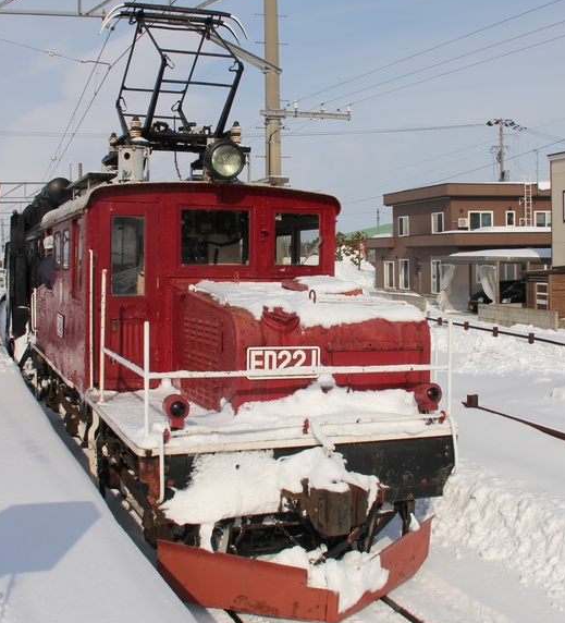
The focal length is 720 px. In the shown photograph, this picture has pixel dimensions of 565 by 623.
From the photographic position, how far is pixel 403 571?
18.4ft

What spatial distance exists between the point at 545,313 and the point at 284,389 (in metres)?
19.7

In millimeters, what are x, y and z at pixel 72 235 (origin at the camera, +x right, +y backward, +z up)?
(-2131, -7340, 767)

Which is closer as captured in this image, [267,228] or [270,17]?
[267,228]

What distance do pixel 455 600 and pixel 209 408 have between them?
2467 mm

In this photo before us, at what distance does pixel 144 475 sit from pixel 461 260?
27.7m

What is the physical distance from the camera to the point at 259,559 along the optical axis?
4.98 meters

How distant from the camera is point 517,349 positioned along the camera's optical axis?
1747 cm

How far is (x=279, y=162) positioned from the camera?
49.6ft

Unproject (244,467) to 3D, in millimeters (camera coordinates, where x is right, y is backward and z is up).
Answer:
(-260, -4923, -1064)

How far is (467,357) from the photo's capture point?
17178 millimetres

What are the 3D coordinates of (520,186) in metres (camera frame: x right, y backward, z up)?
(11.99, -36.57, 6.27)

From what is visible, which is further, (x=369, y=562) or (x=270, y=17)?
(x=270, y=17)

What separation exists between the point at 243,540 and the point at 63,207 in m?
4.42

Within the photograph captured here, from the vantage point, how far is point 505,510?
6558mm

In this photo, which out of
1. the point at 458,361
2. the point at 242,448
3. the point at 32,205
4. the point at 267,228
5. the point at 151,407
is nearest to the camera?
the point at 242,448

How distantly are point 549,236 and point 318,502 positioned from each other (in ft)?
99.8

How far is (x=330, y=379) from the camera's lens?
5702 millimetres

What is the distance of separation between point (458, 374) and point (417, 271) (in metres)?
22.6

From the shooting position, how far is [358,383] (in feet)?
19.0

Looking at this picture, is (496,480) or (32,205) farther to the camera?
(32,205)

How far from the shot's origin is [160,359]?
6743 mm

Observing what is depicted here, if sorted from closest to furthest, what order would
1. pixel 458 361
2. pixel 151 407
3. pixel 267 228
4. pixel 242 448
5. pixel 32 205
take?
pixel 242 448
pixel 151 407
pixel 267 228
pixel 32 205
pixel 458 361
